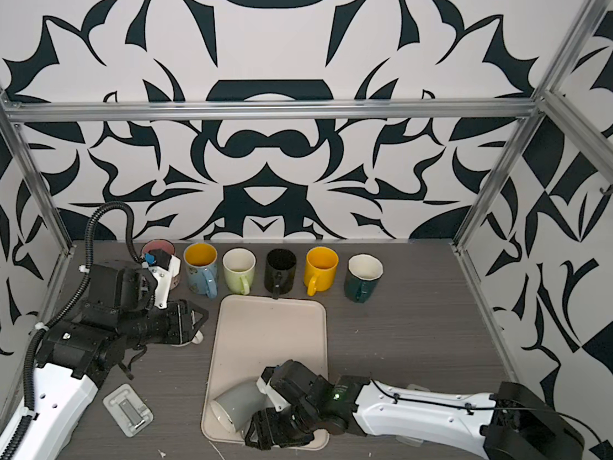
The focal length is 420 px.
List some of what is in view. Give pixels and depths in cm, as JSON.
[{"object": "dark green mug", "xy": [363, 274], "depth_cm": 105.5}, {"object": "black mug", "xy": [280, 266], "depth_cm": 108.8}, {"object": "blue butterfly mug", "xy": [201, 263], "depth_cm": 103.6}, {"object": "yellow mug", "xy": [320, 266], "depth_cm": 105.3}]
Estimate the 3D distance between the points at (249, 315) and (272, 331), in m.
0.075
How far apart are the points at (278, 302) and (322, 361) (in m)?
0.198
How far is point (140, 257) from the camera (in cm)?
63.4
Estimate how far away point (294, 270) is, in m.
1.076
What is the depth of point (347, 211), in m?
1.204
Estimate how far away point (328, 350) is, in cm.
99.1
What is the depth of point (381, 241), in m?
1.268
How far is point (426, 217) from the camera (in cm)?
121.6
